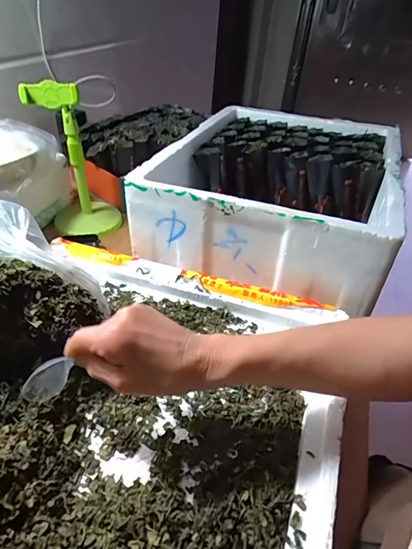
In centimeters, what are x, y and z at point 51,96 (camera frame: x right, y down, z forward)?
(-21.9, -25.3, 52.0)

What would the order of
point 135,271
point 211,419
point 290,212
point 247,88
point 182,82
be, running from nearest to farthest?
point 211,419
point 290,212
point 135,271
point 182,82
point 247,88

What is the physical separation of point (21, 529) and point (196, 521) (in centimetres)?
14.0

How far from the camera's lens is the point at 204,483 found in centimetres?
33.2

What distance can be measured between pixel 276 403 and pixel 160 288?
22.8 centimetres

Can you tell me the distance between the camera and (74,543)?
294 mm

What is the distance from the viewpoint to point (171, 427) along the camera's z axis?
0.379 m

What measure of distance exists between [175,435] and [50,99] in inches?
18.78

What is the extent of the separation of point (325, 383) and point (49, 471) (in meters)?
0.252

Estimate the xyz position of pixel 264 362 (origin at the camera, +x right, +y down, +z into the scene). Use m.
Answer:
(0.048, 0.072, 0.301)

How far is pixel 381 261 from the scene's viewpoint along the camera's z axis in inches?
17.29

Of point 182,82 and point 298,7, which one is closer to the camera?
point 182,82

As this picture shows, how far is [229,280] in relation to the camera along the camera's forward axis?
1.738 ft

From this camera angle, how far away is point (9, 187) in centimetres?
59.1

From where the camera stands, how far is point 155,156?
1.885 feet

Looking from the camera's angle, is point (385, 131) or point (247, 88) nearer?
point (385, 131)

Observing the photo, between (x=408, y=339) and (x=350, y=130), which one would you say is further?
(x=350, y=130)

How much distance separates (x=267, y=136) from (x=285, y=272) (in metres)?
0.373

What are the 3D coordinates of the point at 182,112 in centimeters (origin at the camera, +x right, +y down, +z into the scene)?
(-5.5, -38.2, 86.4)

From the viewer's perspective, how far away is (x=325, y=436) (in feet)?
1.147

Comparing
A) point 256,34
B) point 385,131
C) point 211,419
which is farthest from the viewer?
point 256,34

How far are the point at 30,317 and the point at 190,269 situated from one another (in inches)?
9.57

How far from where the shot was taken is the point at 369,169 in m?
0.625
